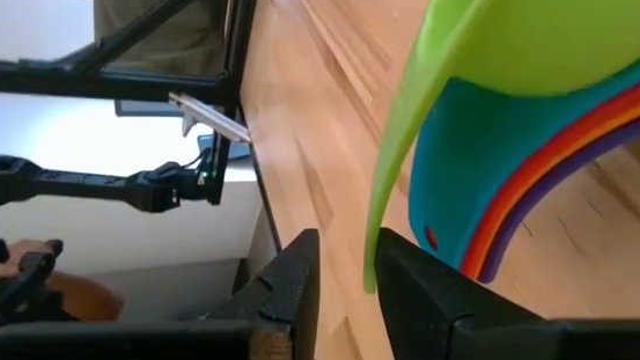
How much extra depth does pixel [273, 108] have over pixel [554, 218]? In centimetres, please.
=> 31.8 cm farther.
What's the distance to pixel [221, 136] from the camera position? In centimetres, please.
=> Around 69.0 cm.
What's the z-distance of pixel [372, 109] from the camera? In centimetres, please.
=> 26.4 cm from the camera.
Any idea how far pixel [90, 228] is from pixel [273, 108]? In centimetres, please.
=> Just about 319.7 cm.
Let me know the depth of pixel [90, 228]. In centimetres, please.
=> It's 304.0 cm away.
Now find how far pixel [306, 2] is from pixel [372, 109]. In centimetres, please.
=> Just about 16.6 cm.
